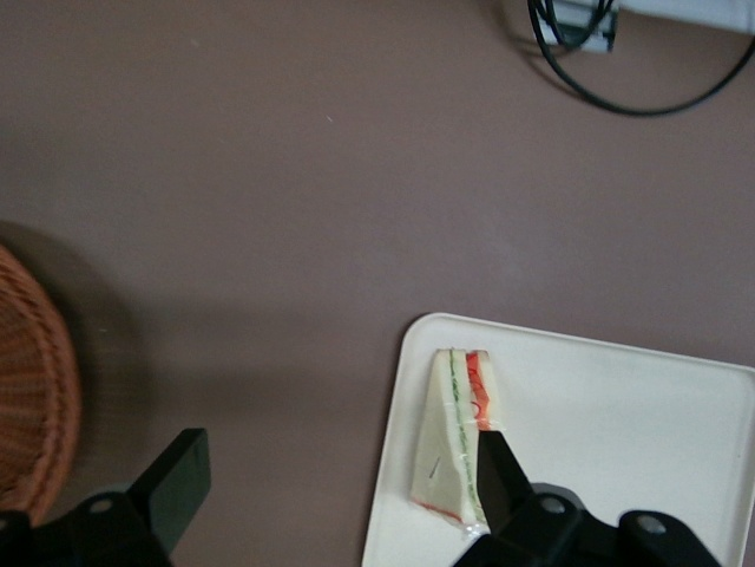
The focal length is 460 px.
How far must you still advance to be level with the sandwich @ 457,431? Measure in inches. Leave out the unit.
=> 7
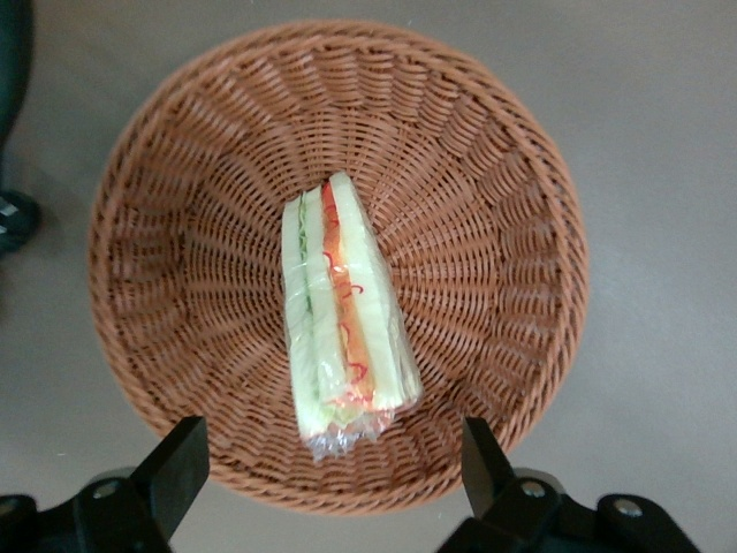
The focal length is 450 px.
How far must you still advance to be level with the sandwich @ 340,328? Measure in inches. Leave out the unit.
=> 2
